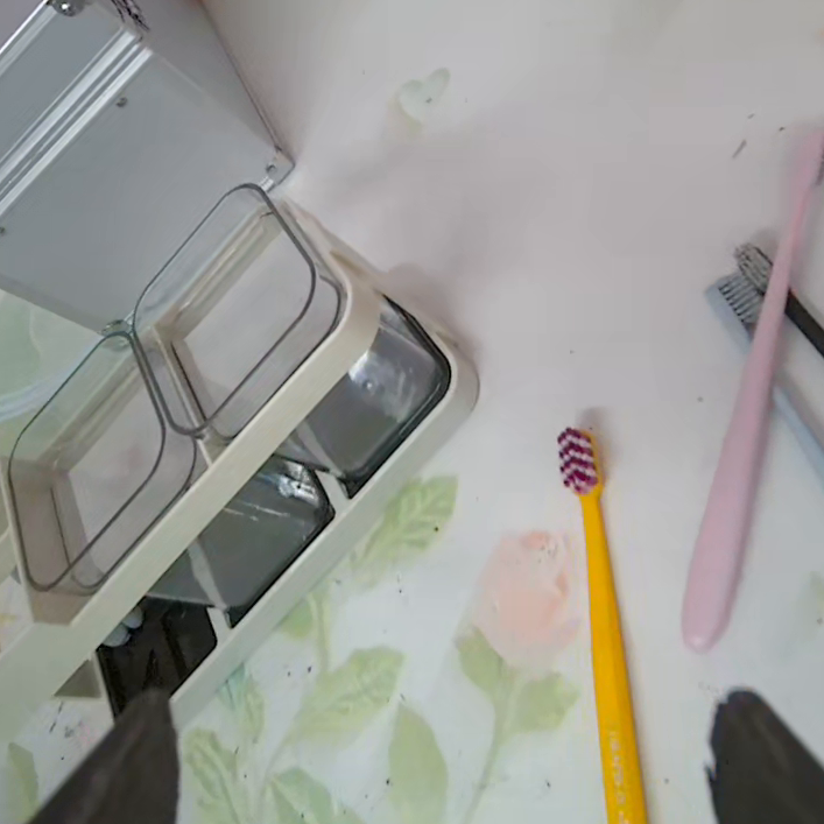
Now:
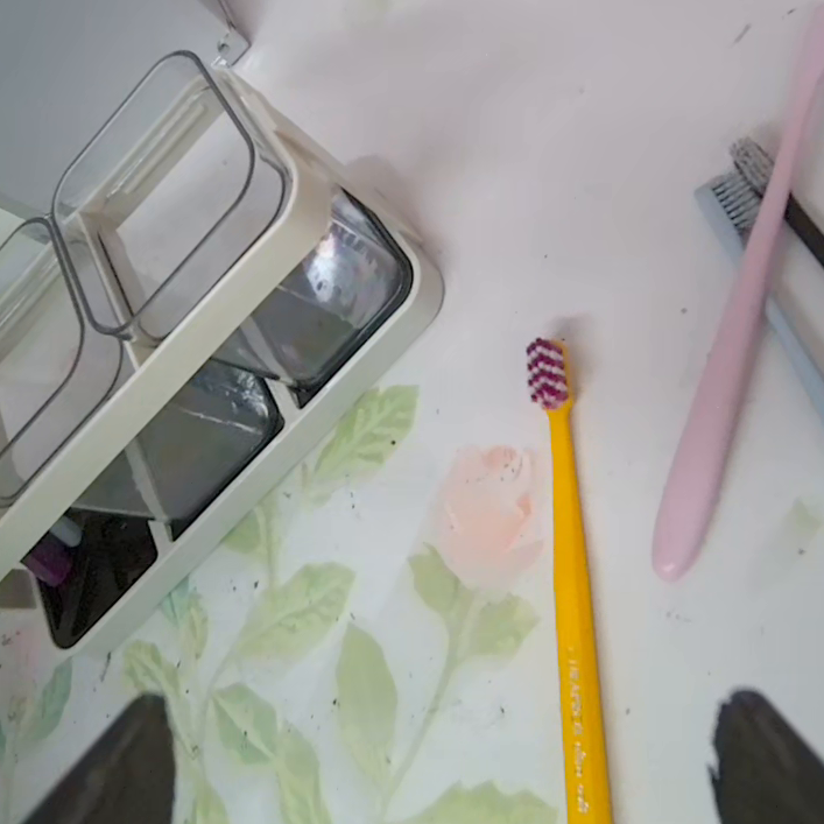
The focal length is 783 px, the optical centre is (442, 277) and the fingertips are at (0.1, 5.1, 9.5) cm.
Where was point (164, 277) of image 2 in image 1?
[236, 383]
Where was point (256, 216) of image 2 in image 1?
[316, 327]
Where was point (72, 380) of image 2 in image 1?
[154, 477]
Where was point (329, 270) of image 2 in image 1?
[372, 369]
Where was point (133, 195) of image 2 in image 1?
[200, 308]
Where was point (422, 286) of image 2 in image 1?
[459, 382]
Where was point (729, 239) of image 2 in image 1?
[737, 333]
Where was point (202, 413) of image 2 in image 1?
[257, 504]
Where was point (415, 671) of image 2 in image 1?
[464, 749]
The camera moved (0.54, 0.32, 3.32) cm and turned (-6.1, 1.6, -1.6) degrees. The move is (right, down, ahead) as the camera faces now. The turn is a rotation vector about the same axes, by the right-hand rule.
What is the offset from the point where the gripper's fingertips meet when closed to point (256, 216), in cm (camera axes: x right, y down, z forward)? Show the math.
Same point in image 1: (316, 327)
Lens distortion: small
With the camera's turn undone = (316, 327) rotated by (6.1, -1.6, 1.6) degrees = (293, 240)
Shift in x = 293 - 256 = 37 px
Pixels from centre = 293 - 442 = -149 px
Depth = (focal length · move right - pixels from centre · move ahead) / shift = (783 · 0.54 - (-149) · 3.32) / 37 = (422.82 - (-494.68)) / 37 = 917.5 / 37 = 24.8 cm
Right of the camera = (x - centre x) · depth / focal length = (256 - 442) · 24.8 / 783 = -5.9 cm
Down from the camera = (y - centre y) · depth / focal length = (216 - 277) · 24.8 / 783 = -1.9 cm
Offset = (right, down, depth) - fingertips = (-5.9, -1.9, 24.8) - (0.1, 5.1, 9.5) = (-6.0, -7.0, 15.3) cm
Between the fingers? no
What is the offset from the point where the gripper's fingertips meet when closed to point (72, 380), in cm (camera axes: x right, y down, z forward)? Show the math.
Same point in image 1: (154, 477)
Lens distortion: small
With the camera's turn undone = (154, 477) rotated by (6.1, -1.6, 1.6) degrees = (131, 384)
Shift in x = 131 - 72 = 59 px
Pixels from centre = 131 - 442 = -311 px
Depth = (focal length · move right - pixels from centre · move ahead) / shift = (783 · 0.54 - (-311) · 3.32) / 59 = (422.82 - (-1032.52)) / 59 = 1455.34 / 59 = 24.7 cm
Right of the camera ≈ -11.6 cm
Down from the camera ≈ 3.0 cm
Offset = (right, down, depth) - fingertips = (-11.6, 3.0, 24.7) - (0.1, 5.1, 9.5) = (-11.7, -2.1, 15.2) cm
Between the fingers? no
